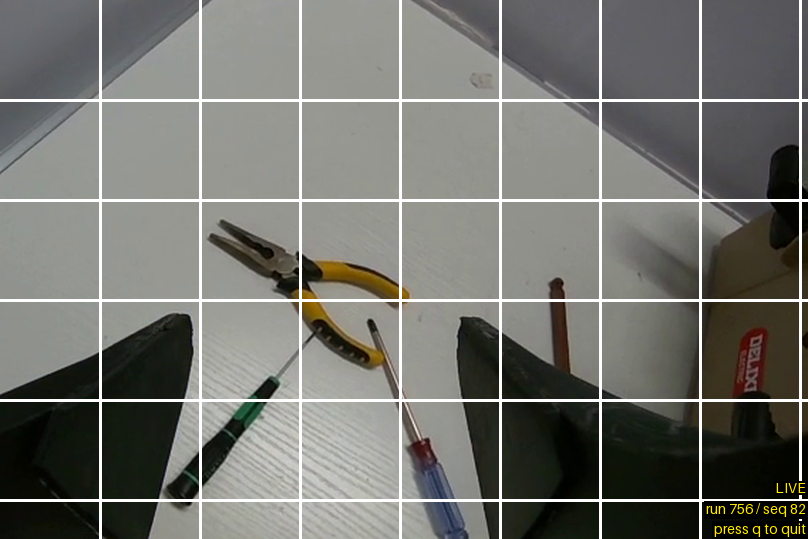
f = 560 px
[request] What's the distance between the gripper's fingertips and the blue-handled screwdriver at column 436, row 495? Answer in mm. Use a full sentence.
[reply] The gap from the gripper tips to the blue-handled screwdriver at column 436, row 495 is around 287 millimeters.
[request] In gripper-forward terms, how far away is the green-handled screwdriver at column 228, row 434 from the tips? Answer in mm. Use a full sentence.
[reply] Along the gripper's pointing direction, the green-handled screwdriver at column 228, row 434 lies ahead of the fingertips by 63 millimeters.
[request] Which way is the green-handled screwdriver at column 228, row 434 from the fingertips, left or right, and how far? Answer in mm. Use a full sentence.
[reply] The lateral offset of the green-handled screwdriver at column 228, row 434 from the gripper fingertips is 69 millimeters left.
